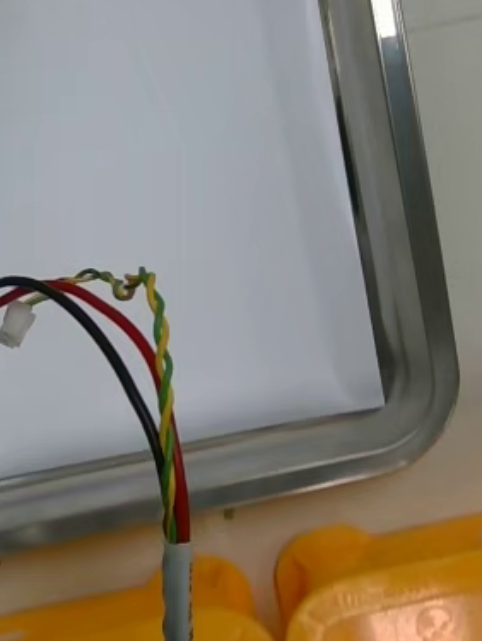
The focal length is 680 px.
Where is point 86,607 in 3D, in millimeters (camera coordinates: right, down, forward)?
(-69, 128, 288)

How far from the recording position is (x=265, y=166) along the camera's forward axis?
0.970ft

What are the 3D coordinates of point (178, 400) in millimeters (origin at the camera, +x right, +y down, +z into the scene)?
(-28, 36, 300)

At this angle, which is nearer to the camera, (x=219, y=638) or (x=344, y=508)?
(x=219, y=638)

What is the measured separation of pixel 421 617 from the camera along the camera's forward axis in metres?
0.32

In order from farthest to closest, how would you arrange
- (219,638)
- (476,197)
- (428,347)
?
(476,197) → (428,347) → (219,638)

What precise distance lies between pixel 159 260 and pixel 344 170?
0.09 meters

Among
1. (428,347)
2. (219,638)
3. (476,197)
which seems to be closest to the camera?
(219,638)

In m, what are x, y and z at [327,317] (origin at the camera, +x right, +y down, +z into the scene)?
(0.038, -0.001, 0.304)

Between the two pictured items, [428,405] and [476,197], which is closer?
[428,405]

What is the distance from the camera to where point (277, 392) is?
304 mm

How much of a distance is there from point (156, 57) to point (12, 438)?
0.577 ft

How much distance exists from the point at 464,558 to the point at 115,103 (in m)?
0.23

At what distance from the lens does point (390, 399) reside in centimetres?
30.2

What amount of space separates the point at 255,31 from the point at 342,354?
5.58 inches

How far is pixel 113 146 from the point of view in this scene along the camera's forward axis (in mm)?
288

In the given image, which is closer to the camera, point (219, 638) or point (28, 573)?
point (219, 638)

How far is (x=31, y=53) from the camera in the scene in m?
0.28

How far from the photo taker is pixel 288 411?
305 mm

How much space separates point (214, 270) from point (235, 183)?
38 millimetres

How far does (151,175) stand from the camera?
291 millimetres

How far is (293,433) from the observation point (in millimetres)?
299

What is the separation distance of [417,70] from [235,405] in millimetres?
164
